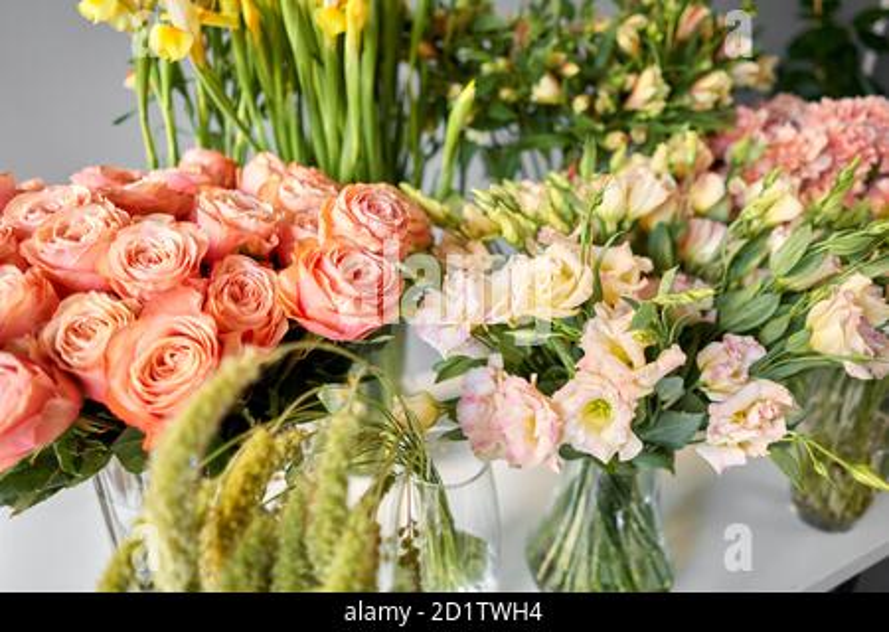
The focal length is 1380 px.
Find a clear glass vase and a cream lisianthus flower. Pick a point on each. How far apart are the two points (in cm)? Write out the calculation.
Clear glass vase: pixel (445, 526), depth ≈ 115.1 cm
Cream lisianthus flower: pixel (625, 352), depth ≈ 111.8 cm
Difference across the image ≈ 20.7 cm
Depth difference = 115.1 − 111.8 = 3.3 cm
Total distance = √(difference across the image² + depth difference²) = √(20.7² + 3.3²) = 21.0 cm
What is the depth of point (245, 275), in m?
1.111
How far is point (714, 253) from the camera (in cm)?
125.5
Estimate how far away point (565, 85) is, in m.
1.573
